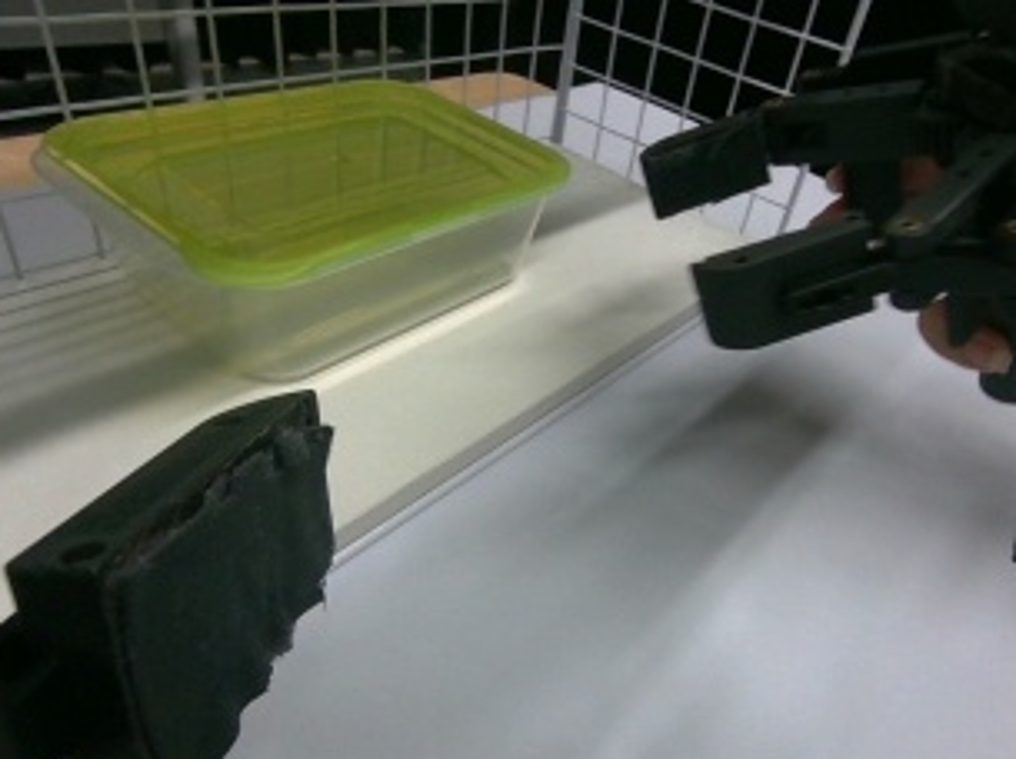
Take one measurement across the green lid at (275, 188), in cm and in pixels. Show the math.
Physical size: about 14.9 cm
Endpoints: (123, 209), (555, 151)
Apparent size = sqrt((555 - 123)^2 + (209 - 151)^2) = 436 px
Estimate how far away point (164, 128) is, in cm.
24.9
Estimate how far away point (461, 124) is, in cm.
29.9
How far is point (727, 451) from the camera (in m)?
0.271
